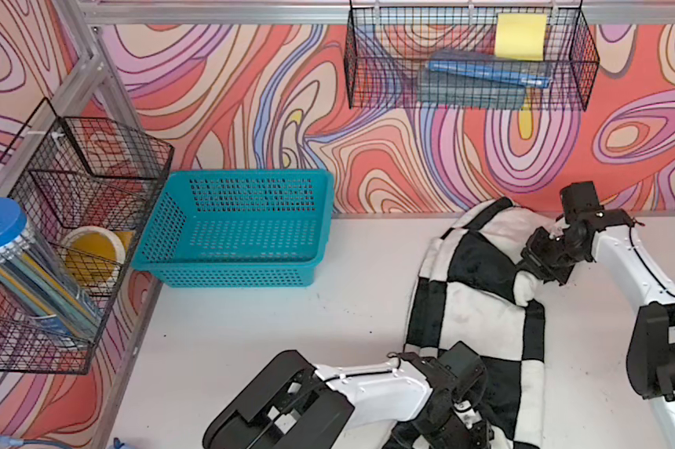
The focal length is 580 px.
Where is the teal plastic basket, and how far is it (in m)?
(208, 229), 1.202 m
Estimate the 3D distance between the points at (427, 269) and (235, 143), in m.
0.448
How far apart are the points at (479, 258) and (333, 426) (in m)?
0.656
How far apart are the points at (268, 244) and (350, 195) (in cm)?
20.0
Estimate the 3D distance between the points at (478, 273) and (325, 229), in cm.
29.7
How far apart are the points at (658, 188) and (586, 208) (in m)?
0.362
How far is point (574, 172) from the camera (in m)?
1.183
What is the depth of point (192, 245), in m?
1.178
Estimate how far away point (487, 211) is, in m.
1.208
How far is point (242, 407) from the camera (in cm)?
53.3
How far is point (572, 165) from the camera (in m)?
1.175
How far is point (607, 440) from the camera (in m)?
0.926
